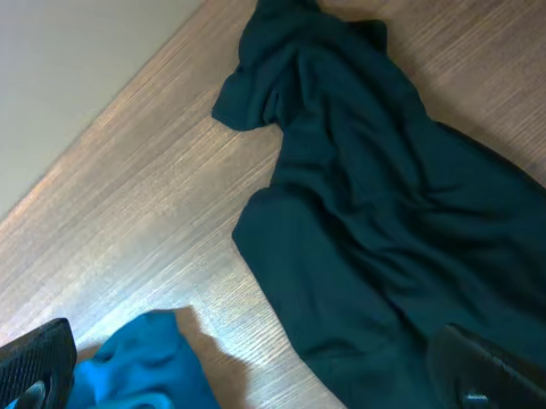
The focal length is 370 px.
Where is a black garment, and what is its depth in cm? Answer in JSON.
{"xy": [403, 238], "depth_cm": 29.4}
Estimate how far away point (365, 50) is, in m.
0.327
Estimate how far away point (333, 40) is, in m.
0.334
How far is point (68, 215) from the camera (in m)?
0.492
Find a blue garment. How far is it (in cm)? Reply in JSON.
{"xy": [142, 373], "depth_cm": 35.8}
